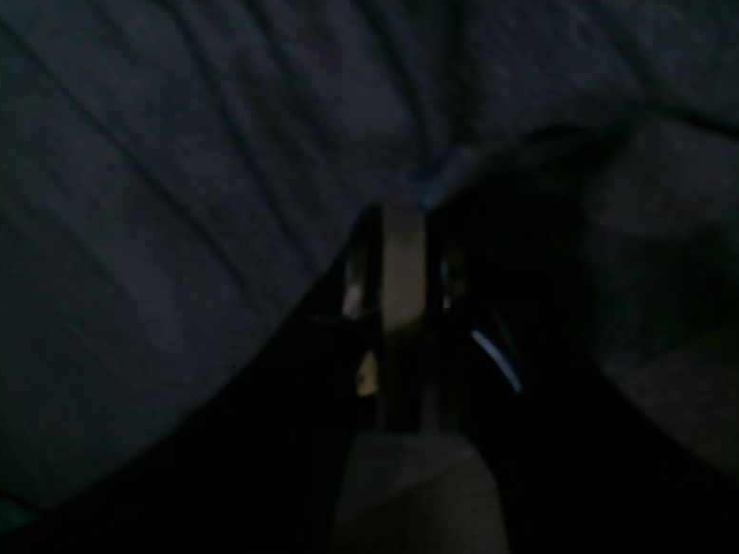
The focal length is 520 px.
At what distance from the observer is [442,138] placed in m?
0.133

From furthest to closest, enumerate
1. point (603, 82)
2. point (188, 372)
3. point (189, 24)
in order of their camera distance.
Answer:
point (188, 372), point (189, 24), point (603, 82)

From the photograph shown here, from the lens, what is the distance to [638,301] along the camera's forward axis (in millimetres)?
126

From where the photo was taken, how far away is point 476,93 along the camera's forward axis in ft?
0.406

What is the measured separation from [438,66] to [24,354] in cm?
28.7

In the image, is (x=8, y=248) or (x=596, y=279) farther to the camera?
(x=8, y=248)

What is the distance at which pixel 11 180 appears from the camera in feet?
0.768

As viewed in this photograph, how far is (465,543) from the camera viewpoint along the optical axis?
0.630ft

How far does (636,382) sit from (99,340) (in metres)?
0.234

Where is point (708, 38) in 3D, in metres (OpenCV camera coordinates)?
(0.067, -0.047, 0.097)

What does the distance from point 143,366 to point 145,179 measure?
0.097 m

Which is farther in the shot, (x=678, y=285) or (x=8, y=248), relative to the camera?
(x=8, y=248)

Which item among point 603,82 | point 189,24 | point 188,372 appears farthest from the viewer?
point 188,372

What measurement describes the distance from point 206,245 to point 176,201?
0.018m

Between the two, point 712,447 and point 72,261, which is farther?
point 72,261

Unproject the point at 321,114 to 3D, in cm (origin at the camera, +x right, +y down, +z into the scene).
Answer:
(-1.3, -4.5, 14.7)

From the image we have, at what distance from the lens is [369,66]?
0.134 metres

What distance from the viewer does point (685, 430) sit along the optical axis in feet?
0.435

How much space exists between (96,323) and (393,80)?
192 millimetres

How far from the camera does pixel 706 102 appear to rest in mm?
102

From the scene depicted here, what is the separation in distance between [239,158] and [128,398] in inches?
6.34

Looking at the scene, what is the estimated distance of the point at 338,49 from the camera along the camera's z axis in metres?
0.137

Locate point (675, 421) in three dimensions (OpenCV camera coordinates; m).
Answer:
(0.083, 0.039, 0.133)
